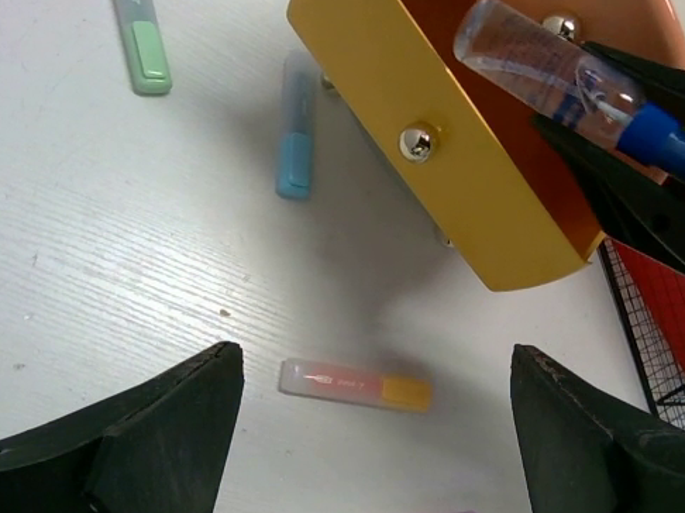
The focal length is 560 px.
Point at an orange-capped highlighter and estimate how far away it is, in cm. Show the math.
Location: (355, 385)
Opposite edges: (353, 403), (358, 368)
Apparent span = sqrt((358 - 353)^2 + (403 - 368)^2) = 35 px
True span: about 2.5 cm
Depth = focal length * true span / apparent span = 560 * 2.5 / 35 = 40.0 cm
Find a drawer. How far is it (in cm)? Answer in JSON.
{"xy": [447, 176], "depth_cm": 31.4}
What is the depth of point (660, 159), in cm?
22.8
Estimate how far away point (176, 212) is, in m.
0.37
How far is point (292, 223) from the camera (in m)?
0.41
